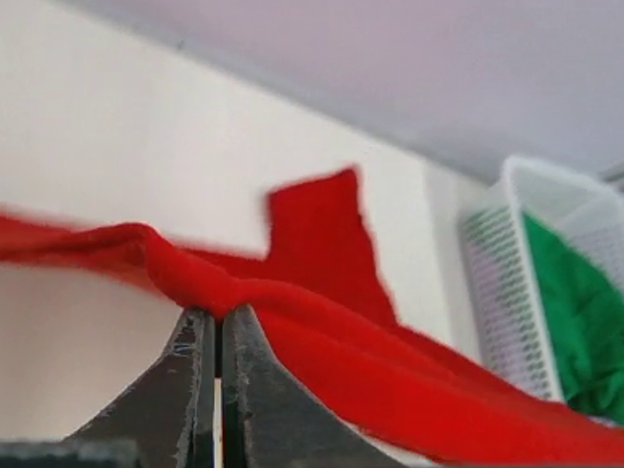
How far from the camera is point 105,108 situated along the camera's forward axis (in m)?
0.62

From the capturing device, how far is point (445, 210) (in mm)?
899

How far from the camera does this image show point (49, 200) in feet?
1.83

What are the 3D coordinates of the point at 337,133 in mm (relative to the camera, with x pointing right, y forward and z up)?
(27, 819, 117)

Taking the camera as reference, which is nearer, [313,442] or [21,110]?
[313,442]

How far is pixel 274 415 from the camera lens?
3.41 inches

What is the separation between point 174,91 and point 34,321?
279 millimetres

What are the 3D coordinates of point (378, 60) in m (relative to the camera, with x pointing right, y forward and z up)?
(0.067, 0.750, 0.183)

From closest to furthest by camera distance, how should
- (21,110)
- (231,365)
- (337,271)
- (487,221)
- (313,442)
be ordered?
1. (313,442)
2. (231,365)
3. (21,110)
4. (337,271)
5. (487,221)

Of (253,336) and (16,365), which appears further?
(16,365)

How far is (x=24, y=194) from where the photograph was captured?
545 millimetres

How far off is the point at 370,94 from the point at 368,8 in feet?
0.45

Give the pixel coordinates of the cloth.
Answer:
[239,289]

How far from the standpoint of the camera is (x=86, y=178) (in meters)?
0.59

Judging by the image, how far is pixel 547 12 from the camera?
0.71 meters

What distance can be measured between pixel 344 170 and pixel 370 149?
0.07 meters

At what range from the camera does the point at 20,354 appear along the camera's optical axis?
501 mm

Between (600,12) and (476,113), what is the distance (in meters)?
0.18
